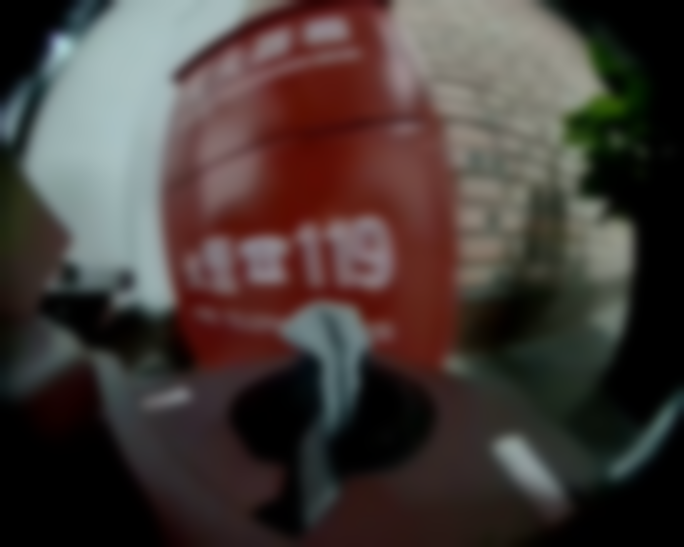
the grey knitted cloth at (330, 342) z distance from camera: 0.092m.
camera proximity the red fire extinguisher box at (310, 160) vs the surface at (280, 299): The red fire extinguisher box at (310, 160).
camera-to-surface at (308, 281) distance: 0.127m.
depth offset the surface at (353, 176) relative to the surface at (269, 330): -0.043m.
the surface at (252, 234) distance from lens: 0.126m.
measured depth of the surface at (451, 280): 0.105m.
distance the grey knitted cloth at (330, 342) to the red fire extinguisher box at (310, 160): 0.126m.
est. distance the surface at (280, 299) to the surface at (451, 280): 0.139m.
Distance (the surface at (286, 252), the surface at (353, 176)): 0.076m.
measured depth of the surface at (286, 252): 0.124m.
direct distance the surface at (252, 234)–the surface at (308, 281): 0.063m.
